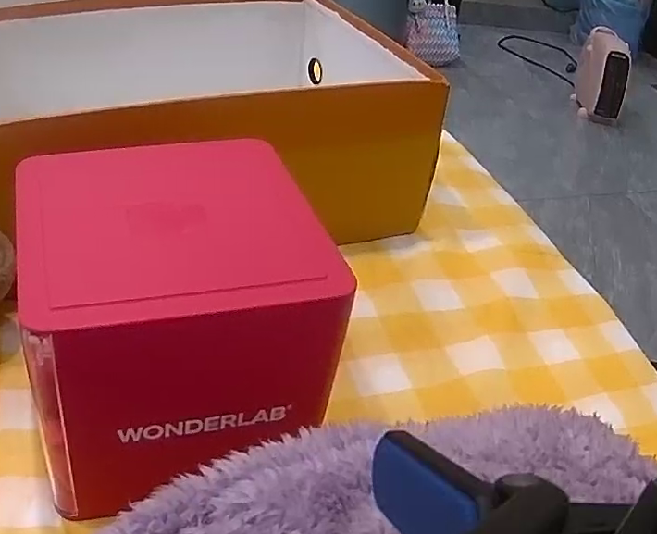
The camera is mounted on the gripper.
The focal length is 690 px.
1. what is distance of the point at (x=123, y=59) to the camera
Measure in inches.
It's about 20 in away.
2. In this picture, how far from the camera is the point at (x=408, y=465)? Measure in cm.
Close to 12 cm.
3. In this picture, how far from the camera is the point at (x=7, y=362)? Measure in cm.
Roughly 33 cm from the viewpoint.
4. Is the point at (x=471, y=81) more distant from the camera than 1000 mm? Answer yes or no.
yes
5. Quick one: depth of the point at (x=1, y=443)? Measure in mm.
It's about 290 mm away.
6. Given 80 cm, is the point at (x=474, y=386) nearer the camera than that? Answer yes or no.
yes
